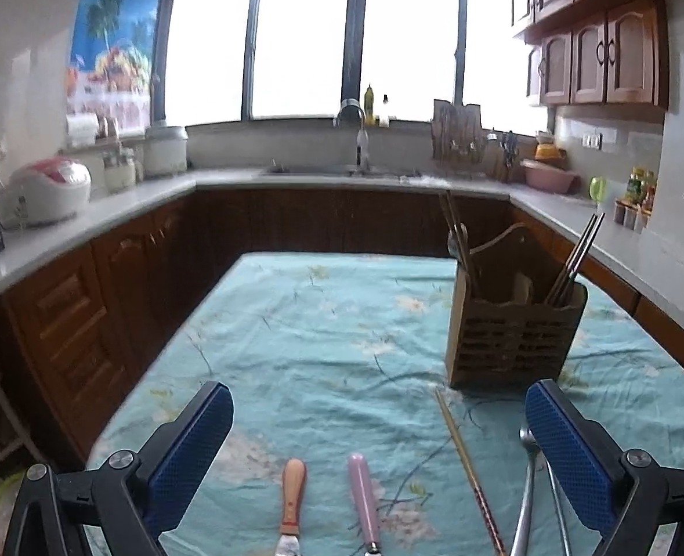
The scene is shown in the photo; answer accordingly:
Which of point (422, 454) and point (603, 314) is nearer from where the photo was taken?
point (422, 454)

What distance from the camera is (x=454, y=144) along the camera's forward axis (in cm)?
178.2

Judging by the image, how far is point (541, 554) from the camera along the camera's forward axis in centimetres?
19.1

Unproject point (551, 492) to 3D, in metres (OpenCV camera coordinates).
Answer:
(0.188, 0.200, 0.248)

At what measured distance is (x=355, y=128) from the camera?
1.981 m

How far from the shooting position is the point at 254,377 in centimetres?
42.1

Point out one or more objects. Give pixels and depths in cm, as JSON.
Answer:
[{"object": "orange-handled fork", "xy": [290, 516], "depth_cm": 24.4}, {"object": "pink-handled knife", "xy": [368, 528], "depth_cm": 24.0}, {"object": "floral tablecloth", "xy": [316, 325], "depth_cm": 53.6}, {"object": "spoon", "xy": [525, 499], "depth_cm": 24.7}, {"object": "wooden caddy", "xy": [513, 342], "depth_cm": 37.3}]

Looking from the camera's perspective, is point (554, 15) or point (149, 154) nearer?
point (554, 15)

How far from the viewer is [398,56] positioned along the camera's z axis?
6.385 feet

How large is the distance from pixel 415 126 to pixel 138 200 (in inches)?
60.33

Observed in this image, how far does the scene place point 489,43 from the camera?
185.3cm

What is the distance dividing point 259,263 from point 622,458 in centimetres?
74.5

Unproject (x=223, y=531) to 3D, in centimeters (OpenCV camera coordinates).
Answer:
(-10.3, 20.5, 23.1)

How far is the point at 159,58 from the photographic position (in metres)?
1.894

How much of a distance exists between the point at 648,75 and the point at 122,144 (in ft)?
7.741

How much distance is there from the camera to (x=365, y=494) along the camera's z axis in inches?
10.70

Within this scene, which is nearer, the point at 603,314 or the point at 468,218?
the point at 603,314

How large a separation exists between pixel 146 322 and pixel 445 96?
6.851 ft
